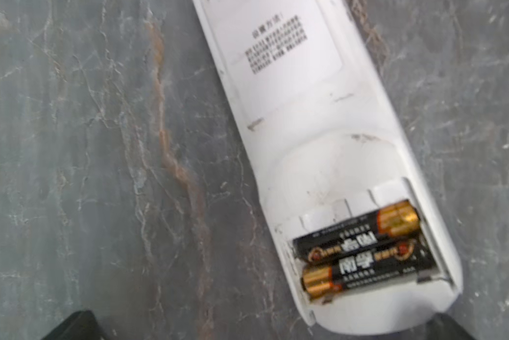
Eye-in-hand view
In which lateral direction, left or right, does the remote control at <320, 117> sit relative to the gripper? Tell me briefly.
Right.
What is the remaining forward travel for the fingers to reach the remote control at <320, 117>? (in millimetres) Tell me briefly.
47 millimetres or so.
Vertically, in the gripper's view, how far is the remote control at <320, 117> from the jaws' center line? (in millimetres) Tell me briefly.
Roughly 44 millimetres up.
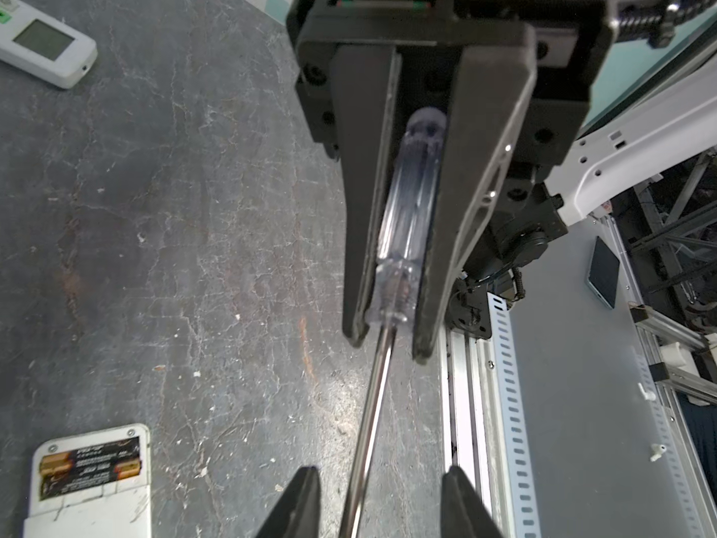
In which lateral direction, left or right, does the screwdriver at <408, 211> sit relative to the gripper? Tell me briefly.
Right.
What is the remaining forward travel for the fingers to reach the remote control at <88, 526>? (in millimetres) Tell me briefly.
54 millimetres or so.
Vertically, in the gripper's view, how far is the screwdriver at <408, 211> from the jaws' center line? (in millimetres) Tell me briefly.
Roughly 63 millimetres up.
